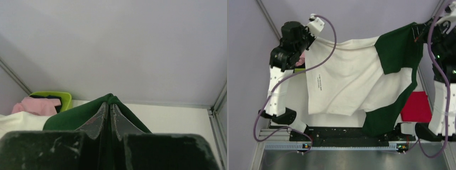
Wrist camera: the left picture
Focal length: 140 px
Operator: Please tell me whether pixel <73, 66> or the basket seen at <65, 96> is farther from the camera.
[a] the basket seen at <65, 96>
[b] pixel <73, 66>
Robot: [a]
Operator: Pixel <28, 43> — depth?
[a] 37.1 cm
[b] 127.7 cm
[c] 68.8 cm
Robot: [c]
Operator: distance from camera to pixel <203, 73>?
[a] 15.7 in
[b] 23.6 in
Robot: [b]
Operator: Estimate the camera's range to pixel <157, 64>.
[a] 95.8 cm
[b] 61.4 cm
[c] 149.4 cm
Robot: [b]
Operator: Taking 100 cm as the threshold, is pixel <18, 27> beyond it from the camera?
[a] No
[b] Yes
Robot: [a]
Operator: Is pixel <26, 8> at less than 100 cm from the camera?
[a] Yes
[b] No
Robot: [a]
